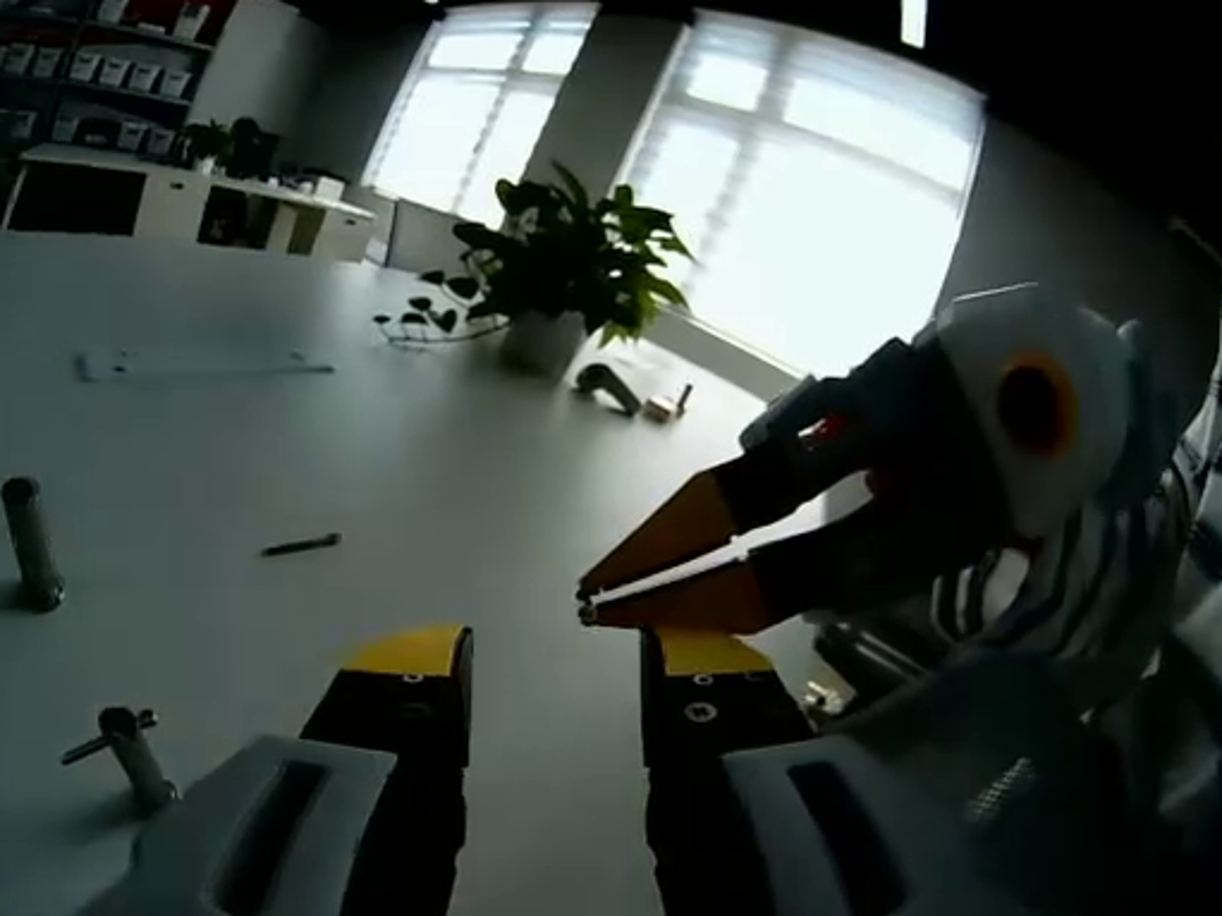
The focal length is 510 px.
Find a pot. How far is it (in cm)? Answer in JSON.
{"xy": [541, 345], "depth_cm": 85.9}
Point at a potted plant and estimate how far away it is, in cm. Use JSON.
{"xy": [563, 276], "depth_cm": 78.1}
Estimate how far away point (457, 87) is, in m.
3.240
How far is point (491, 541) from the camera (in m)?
0.369
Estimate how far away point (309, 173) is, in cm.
311.3
